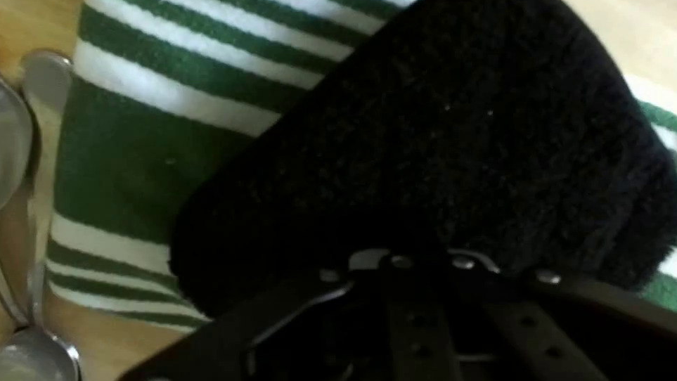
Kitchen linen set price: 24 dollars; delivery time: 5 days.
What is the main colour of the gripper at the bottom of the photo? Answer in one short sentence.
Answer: The gripper is mainly black.
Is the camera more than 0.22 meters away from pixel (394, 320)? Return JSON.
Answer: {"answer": false}
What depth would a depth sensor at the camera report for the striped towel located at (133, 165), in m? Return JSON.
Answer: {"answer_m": 0.191}
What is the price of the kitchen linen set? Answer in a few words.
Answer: 24 dollars
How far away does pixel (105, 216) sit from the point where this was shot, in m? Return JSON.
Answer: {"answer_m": 0.198}
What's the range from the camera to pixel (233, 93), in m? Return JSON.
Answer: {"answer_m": 0.181}
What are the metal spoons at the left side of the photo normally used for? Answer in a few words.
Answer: Eating or stirring food
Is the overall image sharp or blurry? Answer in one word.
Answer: Blurry
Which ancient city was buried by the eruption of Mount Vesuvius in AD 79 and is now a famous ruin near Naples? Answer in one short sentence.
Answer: The city was Pompeii.
